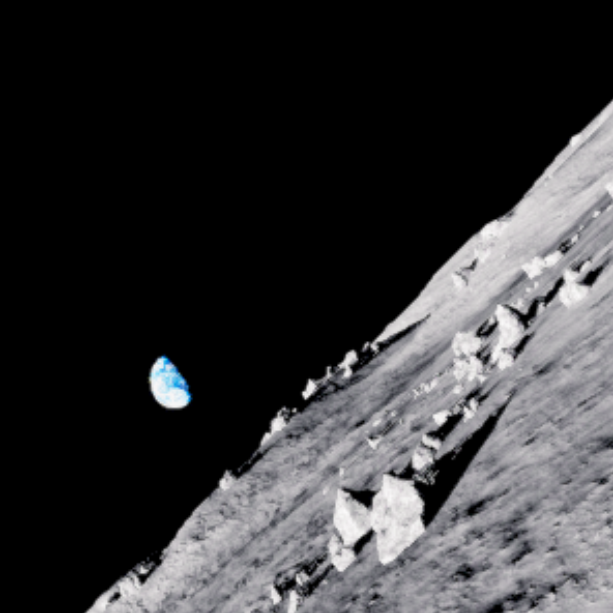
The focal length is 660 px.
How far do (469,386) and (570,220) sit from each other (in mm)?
49144

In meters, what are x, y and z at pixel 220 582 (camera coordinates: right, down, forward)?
(-6.20, 20.09, 45.15)

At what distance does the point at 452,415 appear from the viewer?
2256 cm

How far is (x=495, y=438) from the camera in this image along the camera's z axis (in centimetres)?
1457

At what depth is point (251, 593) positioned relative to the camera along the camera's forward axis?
2850 cm

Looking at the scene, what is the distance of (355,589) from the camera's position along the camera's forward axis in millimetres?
13523

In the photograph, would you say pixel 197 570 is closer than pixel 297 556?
No

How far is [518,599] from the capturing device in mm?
6969

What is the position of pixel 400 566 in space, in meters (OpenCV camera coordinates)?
(1.70, 4.85, 12.09)

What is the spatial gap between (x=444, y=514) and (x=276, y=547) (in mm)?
25682

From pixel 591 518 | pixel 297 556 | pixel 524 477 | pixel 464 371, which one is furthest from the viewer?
pixel 464 371

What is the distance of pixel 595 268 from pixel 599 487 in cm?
1651

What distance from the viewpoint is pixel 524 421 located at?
1359 cm

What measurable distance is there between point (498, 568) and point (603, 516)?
1645 millimetres

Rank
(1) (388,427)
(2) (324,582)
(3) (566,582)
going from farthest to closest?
(1) (388,427), (2) (324,582), (3) (566,582)

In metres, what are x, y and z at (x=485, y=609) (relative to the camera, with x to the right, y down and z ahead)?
(1.97, 3.43, 7.40)

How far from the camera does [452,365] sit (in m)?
40.3

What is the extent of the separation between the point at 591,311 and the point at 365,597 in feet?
30.2

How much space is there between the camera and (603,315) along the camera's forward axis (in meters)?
15.7

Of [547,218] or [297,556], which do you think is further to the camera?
[547,218]

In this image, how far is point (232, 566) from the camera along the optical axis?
4814 cm

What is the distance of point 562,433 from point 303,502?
123 feet

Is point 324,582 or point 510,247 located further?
point 510,247
